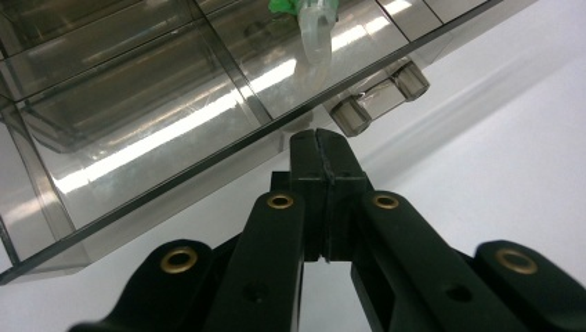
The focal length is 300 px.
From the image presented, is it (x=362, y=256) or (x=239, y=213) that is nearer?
(x=362, y=256)

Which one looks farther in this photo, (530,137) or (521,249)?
(530,137)

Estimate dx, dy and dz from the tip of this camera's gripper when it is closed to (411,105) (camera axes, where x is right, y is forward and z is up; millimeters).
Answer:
(57, 48, 27)

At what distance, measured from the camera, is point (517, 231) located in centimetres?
13.8

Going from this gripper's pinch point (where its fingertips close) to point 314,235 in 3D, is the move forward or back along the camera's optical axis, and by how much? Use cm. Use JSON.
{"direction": "back", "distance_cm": 2.3}

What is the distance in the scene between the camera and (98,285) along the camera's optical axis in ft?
0.412

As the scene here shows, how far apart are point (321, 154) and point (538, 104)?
141mm

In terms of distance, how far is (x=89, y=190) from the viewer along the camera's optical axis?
0.401 feet

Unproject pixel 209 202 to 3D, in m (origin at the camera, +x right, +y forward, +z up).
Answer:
(-0.038, 0.135, -0.016)

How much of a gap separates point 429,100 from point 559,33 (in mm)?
94

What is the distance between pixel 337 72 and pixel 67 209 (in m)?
0.138

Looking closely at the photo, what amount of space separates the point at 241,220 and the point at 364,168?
63 mm

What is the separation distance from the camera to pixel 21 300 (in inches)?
4.87

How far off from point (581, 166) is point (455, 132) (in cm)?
6.3

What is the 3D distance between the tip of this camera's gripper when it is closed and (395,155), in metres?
0.061

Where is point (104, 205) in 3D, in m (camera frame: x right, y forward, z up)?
(-0.076, 0.119, -0.016)

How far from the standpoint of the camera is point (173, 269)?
0.058 meters

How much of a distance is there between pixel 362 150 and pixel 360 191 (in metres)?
0.068

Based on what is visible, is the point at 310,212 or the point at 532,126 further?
the point at 532,126

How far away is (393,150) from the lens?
5.83 inches

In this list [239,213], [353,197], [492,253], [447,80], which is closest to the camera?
[492,253]

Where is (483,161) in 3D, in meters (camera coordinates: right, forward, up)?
(0.094, 0.148, 0.003)

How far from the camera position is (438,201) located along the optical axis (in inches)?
5.55

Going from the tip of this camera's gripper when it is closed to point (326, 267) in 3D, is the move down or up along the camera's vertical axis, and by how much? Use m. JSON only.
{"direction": "down", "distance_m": 0.049}

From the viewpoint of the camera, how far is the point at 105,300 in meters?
0.124

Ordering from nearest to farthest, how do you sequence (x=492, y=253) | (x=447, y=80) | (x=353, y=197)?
1. (x=492, y=253)
2. (x=353, y=197)
3. (x=447, y=80)

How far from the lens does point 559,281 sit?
0.055 metres
